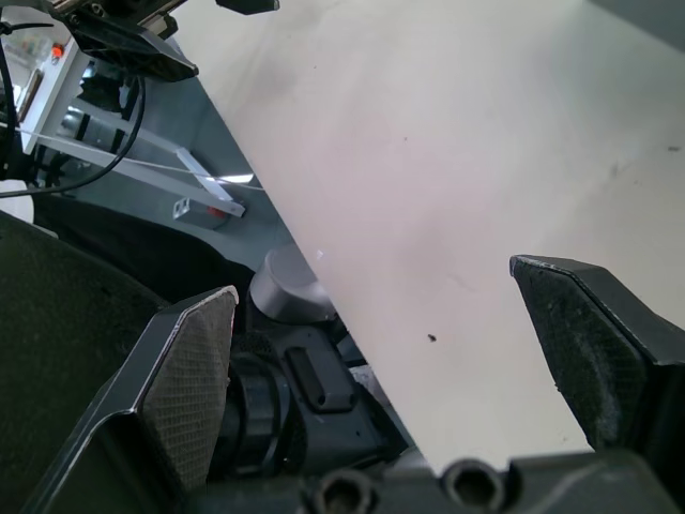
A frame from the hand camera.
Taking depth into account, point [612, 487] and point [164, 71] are 286 millimeters apart.
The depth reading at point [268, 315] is 345 millimeters.
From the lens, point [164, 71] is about 249 millimeters away.
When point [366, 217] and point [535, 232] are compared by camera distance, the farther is point [366, 217].
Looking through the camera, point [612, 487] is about 48 millimeters away.
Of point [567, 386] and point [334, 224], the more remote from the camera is point [334, 224].
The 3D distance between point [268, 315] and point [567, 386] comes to 286 millimeters.
